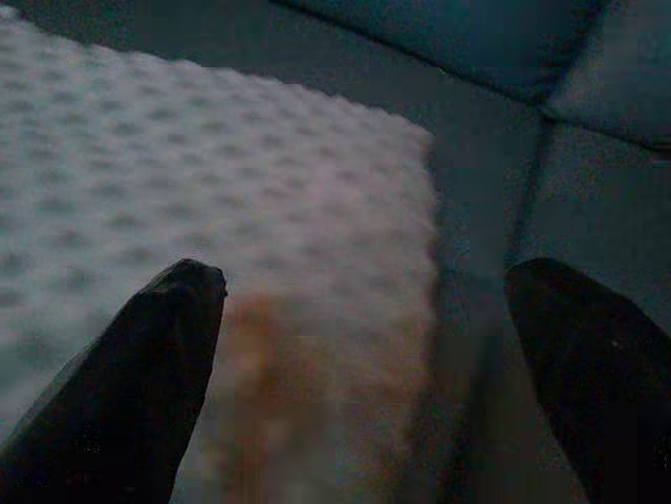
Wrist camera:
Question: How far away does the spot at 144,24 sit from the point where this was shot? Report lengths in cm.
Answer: 34 centimetres

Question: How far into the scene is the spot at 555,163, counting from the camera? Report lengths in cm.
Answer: 32 centimetres

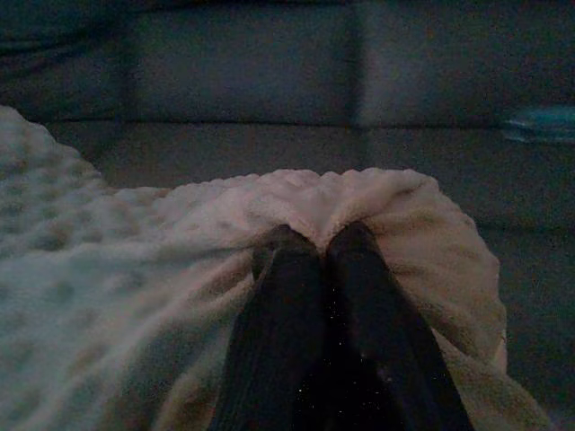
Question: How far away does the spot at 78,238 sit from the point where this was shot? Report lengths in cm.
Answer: 13 centimetres

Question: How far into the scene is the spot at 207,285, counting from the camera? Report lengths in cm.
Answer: 9 centimetres

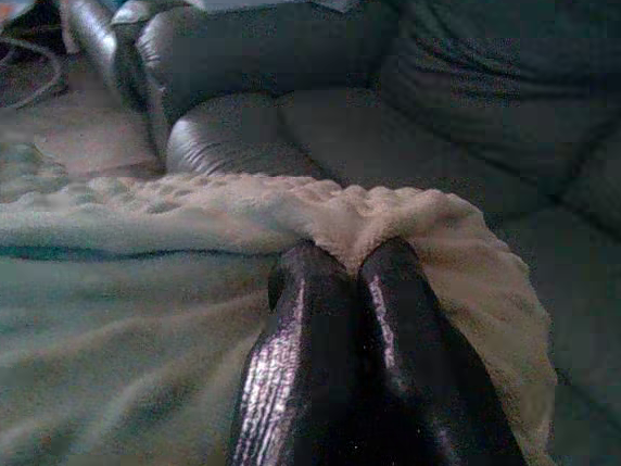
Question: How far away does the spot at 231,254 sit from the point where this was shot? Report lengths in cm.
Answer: 11 centimetres

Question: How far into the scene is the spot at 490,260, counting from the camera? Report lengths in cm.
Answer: 12 centimetres

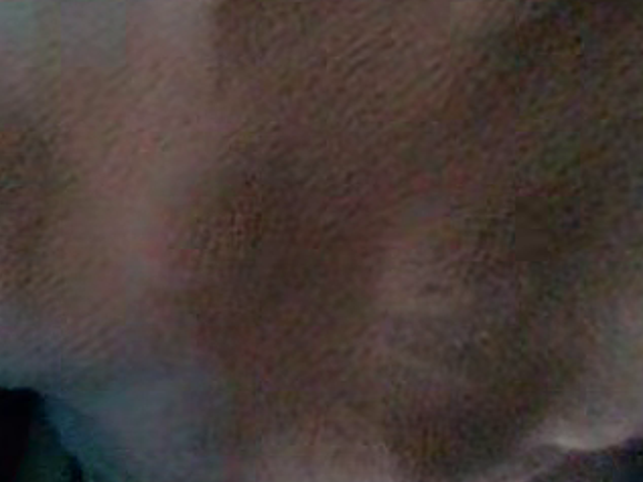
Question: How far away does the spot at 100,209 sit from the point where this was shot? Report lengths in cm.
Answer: 6 centimetres

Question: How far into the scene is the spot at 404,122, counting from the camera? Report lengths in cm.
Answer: 6 centimetres

